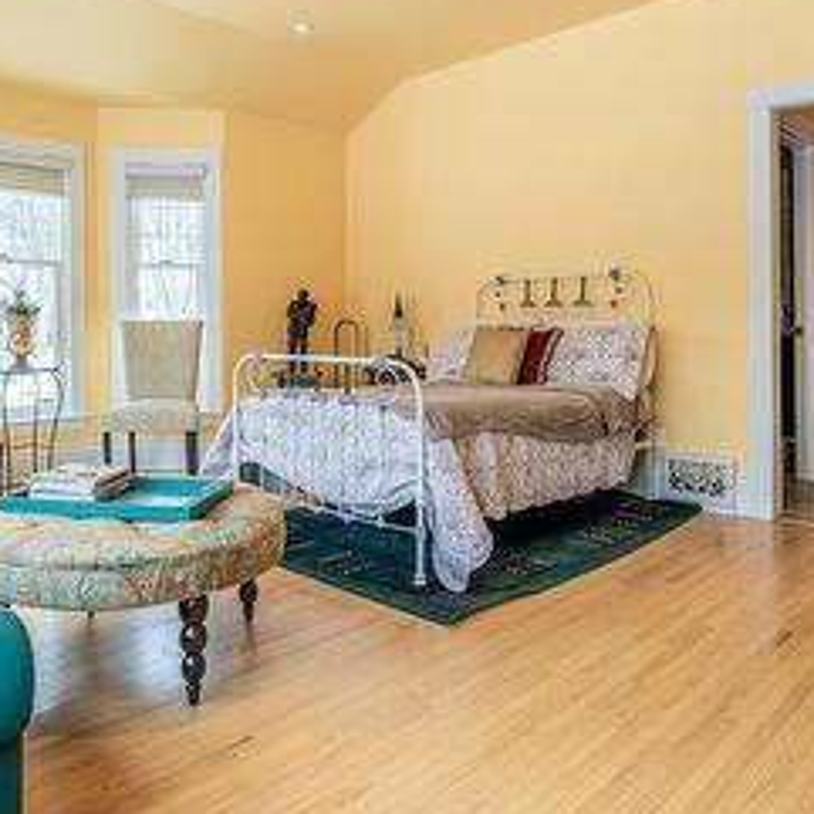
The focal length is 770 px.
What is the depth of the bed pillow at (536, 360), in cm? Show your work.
Edges: (547, 328), (528, 385)
Actual span ≈ 36.0 cm
Span in pixels = sqrt((547 - 528)^2 + (385 - 328)^2) = 60 px
Depth = focal length * actual span / span in pixels = 770 * 36.0 / 60 = 462.0 cm
